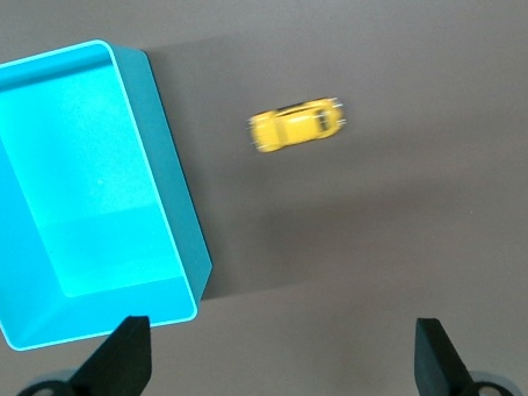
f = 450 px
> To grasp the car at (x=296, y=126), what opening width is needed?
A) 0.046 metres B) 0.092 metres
A) 0.046 metres
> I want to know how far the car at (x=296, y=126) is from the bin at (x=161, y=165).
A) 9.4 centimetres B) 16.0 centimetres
B) 16.0 centimetres
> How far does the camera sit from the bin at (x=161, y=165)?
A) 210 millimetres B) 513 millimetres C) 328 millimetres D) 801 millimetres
B) 513 millimetres
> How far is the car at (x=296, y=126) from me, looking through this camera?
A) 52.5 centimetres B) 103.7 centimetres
A) 52.5 centimetres
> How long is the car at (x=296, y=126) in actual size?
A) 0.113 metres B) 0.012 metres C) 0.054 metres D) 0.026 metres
A) 0.113 metres
